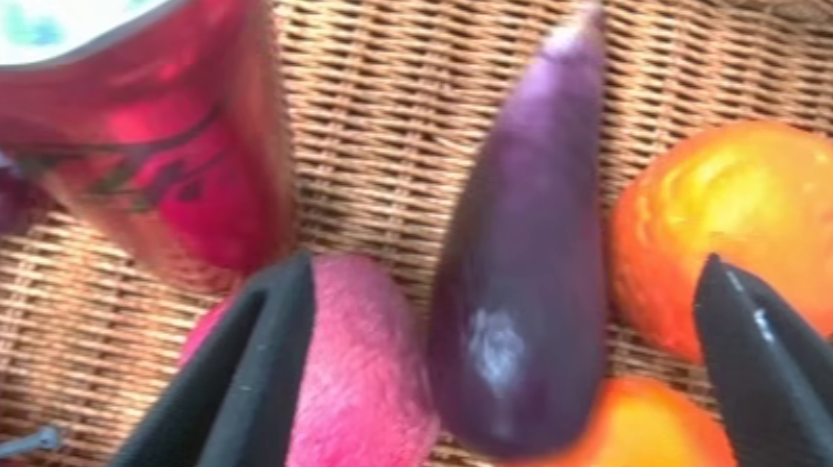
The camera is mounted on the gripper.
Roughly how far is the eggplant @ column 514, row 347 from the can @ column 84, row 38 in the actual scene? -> 10.7 centimetres
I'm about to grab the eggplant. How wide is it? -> 4.3 centimetres
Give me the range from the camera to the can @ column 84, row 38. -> 8.8 centimetres
